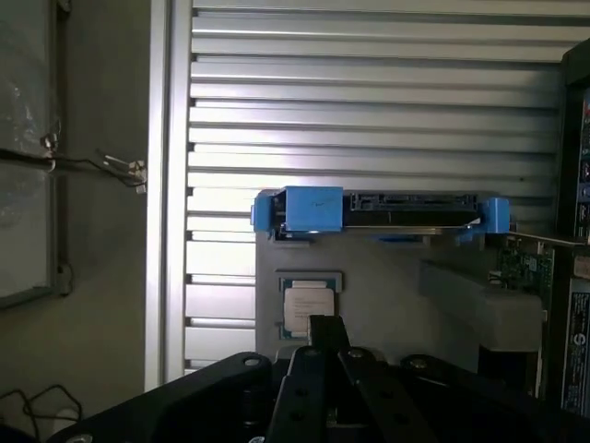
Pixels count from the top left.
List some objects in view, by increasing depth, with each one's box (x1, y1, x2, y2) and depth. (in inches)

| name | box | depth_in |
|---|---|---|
| blue bracket | [457, 198, 510, 243] | 6.3 |
| blue bracket | [251, 191, 274, 233] | 6.3 |
| blue bracket | [284, 186, 344, 233] | 6.5 |
| green circuit board | [497, 237, 554, 305] | 10.3 |

